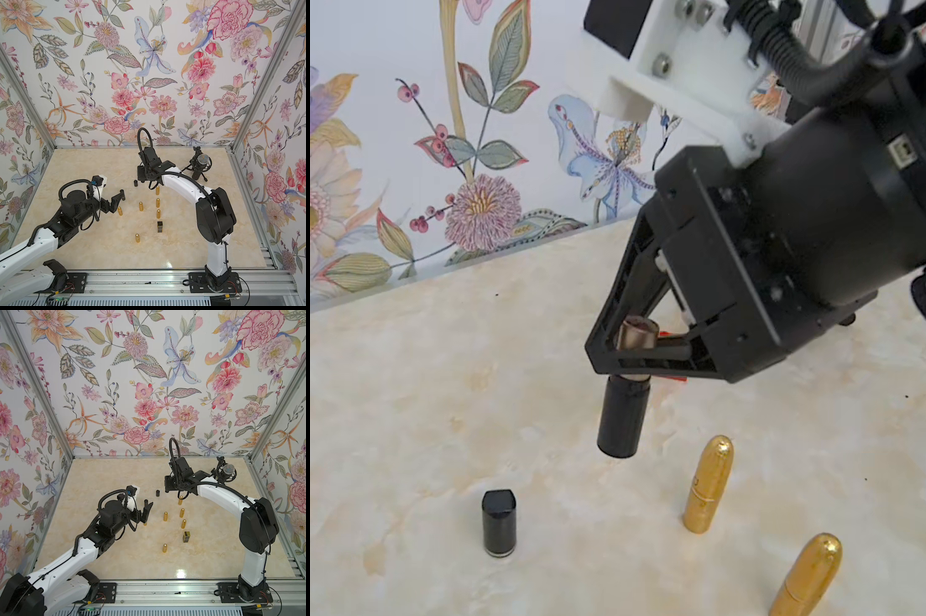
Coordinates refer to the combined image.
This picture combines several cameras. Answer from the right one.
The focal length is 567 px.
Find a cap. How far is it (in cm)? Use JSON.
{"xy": [500, 523], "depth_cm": 33.0}
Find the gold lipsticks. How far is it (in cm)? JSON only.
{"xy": [706, 484], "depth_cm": 33.9}
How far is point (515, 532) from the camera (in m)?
0.343
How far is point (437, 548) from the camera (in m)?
0.352
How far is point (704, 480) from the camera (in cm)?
33.9
